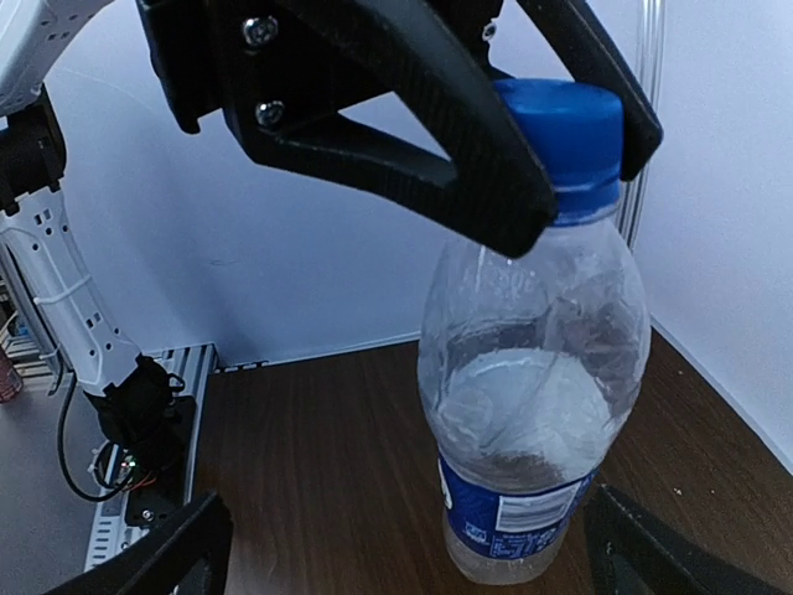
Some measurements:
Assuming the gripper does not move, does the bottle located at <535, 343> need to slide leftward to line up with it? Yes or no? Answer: Yes.
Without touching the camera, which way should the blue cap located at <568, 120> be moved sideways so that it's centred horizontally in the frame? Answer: Left.
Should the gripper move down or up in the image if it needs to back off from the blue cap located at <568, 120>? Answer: Down.
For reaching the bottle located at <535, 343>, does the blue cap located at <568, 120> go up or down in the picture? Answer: Down.
